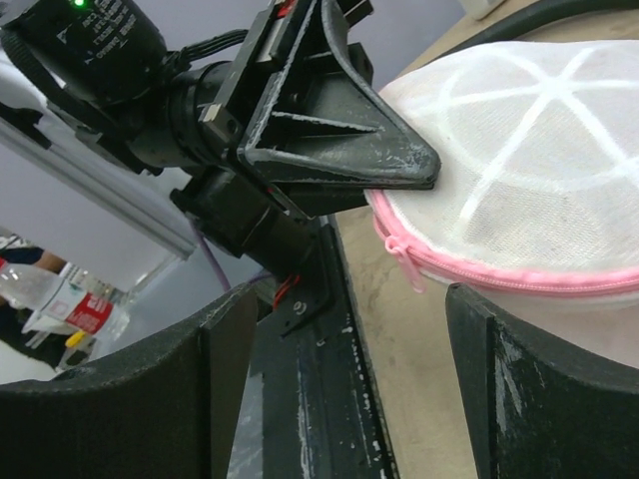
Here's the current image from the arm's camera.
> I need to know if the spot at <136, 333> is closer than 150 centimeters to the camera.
Yes
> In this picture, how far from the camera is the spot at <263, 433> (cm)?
37.6 centimeters
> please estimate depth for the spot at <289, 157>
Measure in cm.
18.5 centimeters
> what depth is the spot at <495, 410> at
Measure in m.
0.095 meters
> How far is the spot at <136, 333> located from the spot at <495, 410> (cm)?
76.2 centimeters
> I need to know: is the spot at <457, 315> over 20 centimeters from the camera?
No
